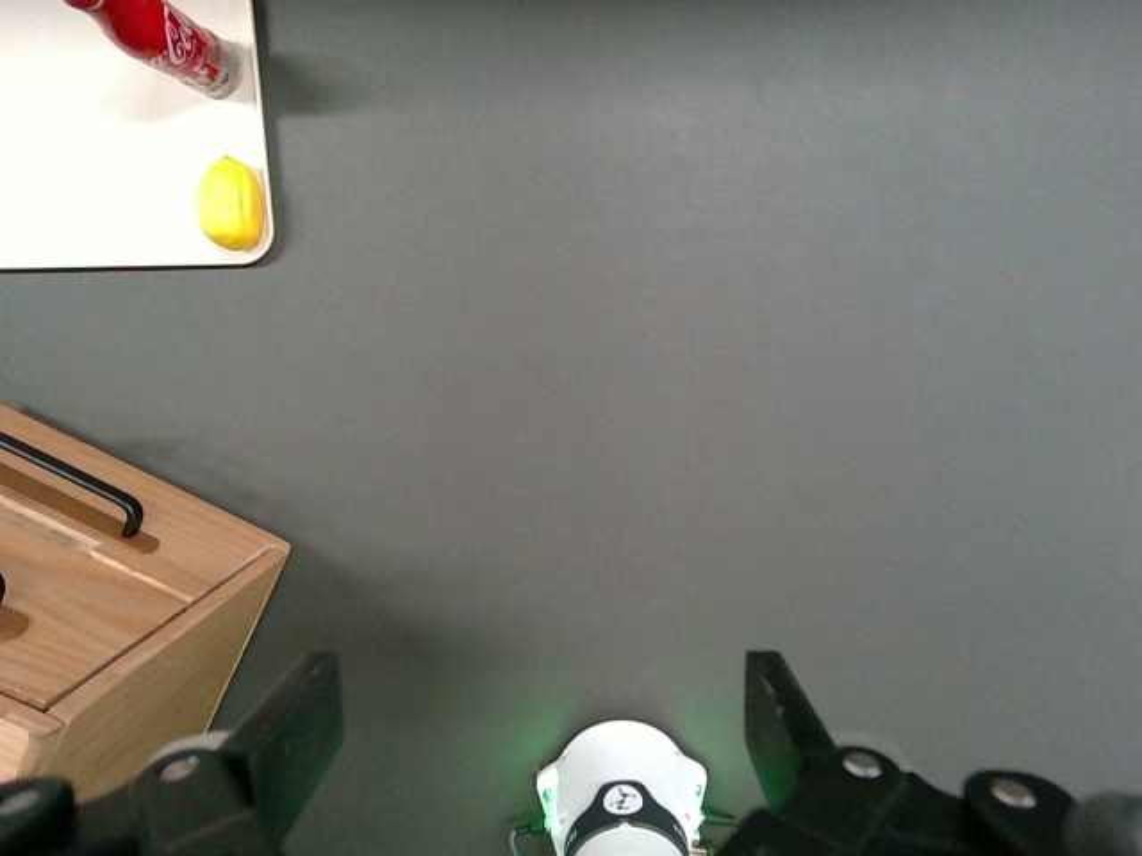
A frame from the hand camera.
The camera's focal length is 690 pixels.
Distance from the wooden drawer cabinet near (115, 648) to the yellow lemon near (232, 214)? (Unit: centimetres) Just about 38.4 centimeters.
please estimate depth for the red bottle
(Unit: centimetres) I'd say 53.5 centimeters.
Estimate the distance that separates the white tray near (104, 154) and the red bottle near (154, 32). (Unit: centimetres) I get 17.8 centimeters.
